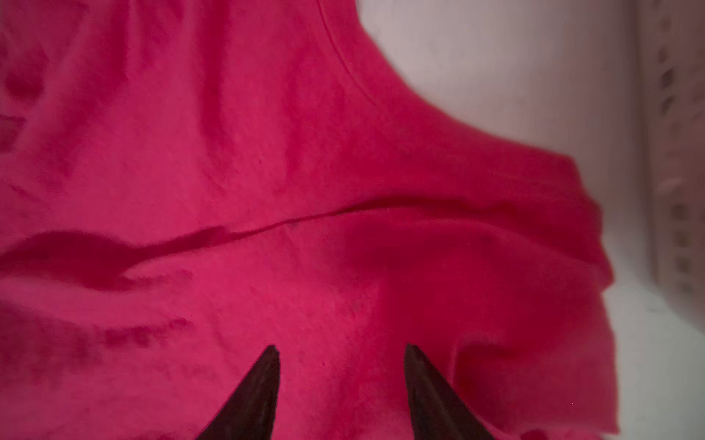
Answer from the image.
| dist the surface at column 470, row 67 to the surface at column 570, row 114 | 5.6 centimetres |
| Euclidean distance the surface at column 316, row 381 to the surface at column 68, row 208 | 19.8 centimetres |
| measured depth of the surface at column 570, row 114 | 12.8 centimetres |
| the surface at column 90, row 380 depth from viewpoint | 16.7 centimetres |
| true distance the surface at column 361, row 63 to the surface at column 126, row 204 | 17.1 centimetres |
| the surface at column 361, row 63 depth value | 14.1 centimetres |
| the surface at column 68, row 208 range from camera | 16.8 centimetres |
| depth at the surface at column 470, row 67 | 13.5 centimetres |
